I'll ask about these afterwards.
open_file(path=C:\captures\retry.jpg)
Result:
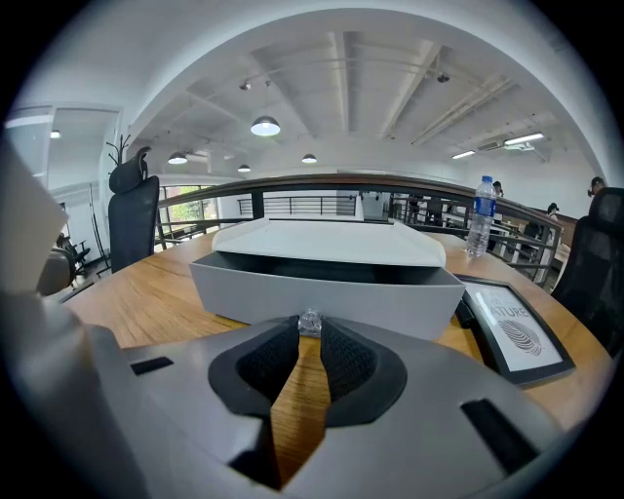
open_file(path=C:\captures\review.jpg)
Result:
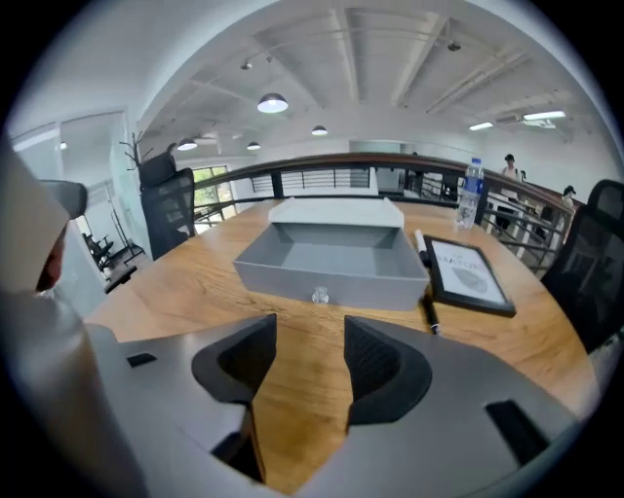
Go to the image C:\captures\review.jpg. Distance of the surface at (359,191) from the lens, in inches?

226.3

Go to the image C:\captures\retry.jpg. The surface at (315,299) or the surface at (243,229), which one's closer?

surface at (315,299)

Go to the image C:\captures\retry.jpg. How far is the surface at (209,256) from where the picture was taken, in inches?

5.8

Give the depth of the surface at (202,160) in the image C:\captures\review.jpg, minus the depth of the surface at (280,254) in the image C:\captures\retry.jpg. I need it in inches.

160.8

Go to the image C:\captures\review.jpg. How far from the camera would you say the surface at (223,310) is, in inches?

7.2

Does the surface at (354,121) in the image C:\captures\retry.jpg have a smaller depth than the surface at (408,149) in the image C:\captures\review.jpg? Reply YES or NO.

YES.

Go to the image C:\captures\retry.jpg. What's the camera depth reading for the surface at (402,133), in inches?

158.5

